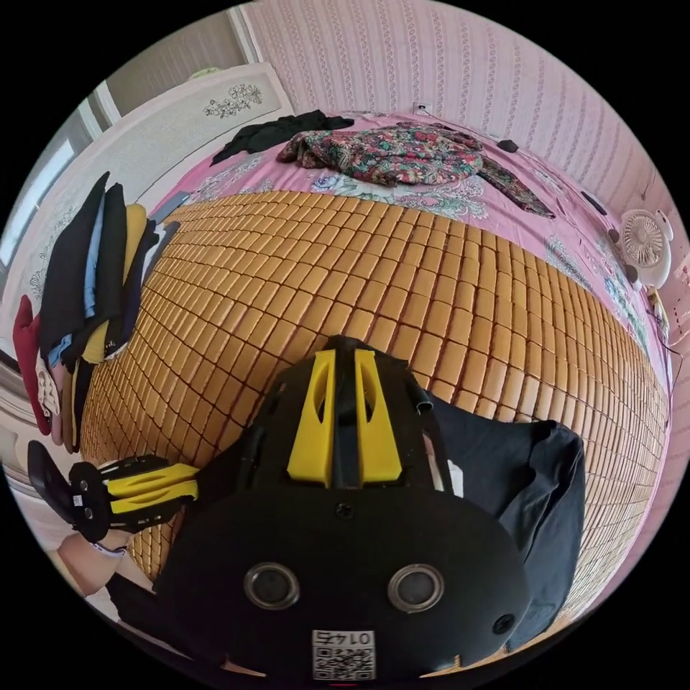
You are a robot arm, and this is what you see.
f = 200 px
[request] Camera distance of the point at <197, 428>?
Options: 36 centimeters | 17 centimeters
[reply] 17 centimeters
[request] Camera distance of the point at <321, 344>?
Options: 36 centimeters | 18 centimeters
[reply] 18 centimeters
[request] Camera distance of the point at <458, 391>?
Options: 7 centimeters | 32 centimeters | 15 centimeters
[reply] 15 centimeters
[request] Camera distance of the point at <228, 302>?
Options: 39 centimeters | 22 centimeters | 70 centimeters
[reply] 22 centimeters
